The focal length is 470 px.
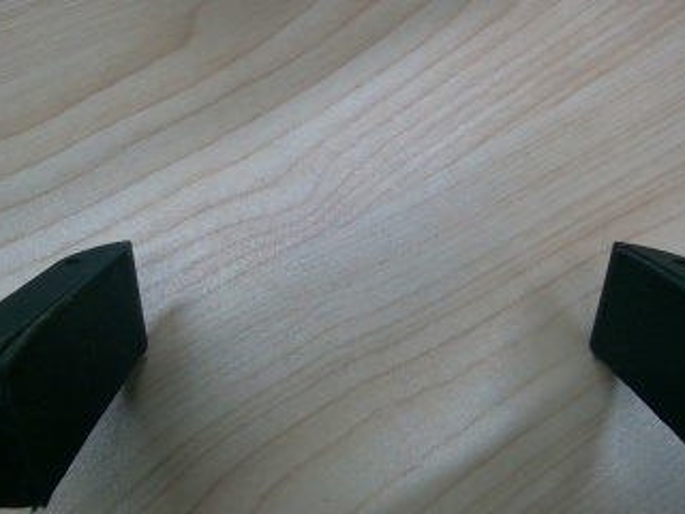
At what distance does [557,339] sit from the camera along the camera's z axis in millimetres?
128

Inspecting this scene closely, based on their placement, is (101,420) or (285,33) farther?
(285,33)

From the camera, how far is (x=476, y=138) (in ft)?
0.516

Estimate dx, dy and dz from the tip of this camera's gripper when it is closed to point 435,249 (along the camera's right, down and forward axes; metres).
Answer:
(0.021, -0.004, 0.027)

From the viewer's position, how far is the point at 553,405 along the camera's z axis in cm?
12.0

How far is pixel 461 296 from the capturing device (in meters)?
0.132

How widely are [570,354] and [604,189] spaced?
5.8 centimetres

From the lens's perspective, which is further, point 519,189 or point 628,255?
point 519,189

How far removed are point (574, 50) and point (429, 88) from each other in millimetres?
61

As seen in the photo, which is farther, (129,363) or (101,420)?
(101,420)

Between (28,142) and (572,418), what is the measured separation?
0.184 m

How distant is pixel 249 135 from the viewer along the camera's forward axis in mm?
154

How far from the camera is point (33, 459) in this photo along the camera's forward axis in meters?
0.061

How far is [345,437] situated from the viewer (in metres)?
0.115

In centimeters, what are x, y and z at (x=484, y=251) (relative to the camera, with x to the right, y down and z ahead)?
(4.2, -0.2, 13.9)

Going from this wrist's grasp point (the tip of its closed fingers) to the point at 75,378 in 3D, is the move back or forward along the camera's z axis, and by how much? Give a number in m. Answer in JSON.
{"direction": "back", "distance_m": 0.041}

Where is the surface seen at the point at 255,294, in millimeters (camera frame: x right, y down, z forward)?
(-24, 11, 130)

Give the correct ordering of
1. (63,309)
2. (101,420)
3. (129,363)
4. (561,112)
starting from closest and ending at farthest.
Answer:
1. (63,309)
2. (129,363)
3. (101,420)
4. (561,112)

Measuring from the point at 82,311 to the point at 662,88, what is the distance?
0.198m

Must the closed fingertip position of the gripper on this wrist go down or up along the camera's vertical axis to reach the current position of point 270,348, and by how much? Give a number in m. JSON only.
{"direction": "down", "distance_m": 0.022}

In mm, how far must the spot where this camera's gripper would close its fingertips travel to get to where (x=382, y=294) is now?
22

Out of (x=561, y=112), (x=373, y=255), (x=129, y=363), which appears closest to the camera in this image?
(x=129, y=363)

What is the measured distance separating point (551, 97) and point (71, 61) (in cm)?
17.5

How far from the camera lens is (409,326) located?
128 millimetres

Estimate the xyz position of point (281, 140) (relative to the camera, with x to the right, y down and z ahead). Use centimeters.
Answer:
(-2.0, -3.9, 15.4)

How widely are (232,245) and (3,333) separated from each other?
79 millimetres

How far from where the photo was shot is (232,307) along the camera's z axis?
0.421ft
